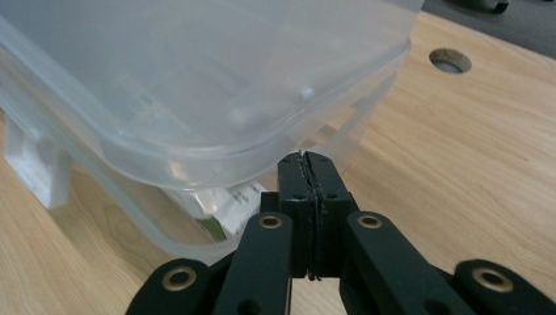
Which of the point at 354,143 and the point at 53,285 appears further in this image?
the point at 354,143

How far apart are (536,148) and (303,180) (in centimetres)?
30.2

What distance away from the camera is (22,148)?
0.648ft

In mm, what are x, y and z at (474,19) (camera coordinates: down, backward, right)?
(-713, -1457, 1013)

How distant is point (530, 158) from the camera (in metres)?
0.267

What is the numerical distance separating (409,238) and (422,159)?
0.266ft

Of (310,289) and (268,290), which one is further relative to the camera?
(310,289)

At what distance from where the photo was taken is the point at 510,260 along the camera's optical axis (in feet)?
0.703

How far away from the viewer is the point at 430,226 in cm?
22.9

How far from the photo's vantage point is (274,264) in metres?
0.058

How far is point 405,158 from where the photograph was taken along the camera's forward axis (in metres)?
0.267

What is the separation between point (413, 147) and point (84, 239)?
11.71 inches

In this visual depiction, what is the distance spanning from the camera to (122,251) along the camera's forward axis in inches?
8.61

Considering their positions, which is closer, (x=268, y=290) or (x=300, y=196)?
(x=268, y=290)

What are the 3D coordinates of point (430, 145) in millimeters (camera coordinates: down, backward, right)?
(-12, -276, 149)

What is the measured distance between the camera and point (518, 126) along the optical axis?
0.289 meters

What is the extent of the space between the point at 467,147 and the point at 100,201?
34.0cm
